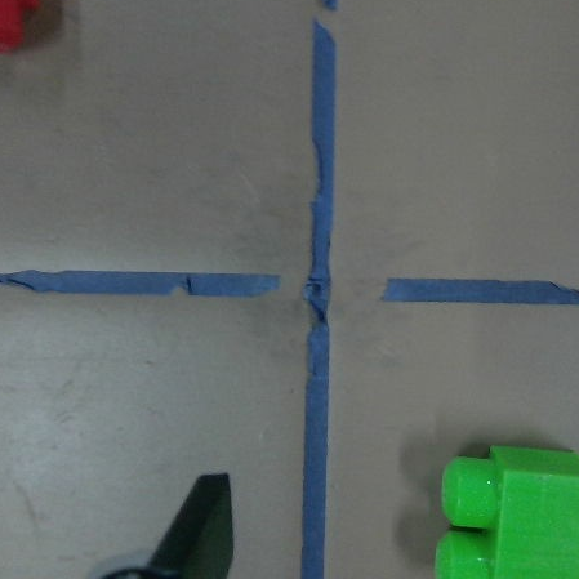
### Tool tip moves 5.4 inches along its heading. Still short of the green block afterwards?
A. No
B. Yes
A. No

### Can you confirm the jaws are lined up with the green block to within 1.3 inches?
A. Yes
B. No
B. No

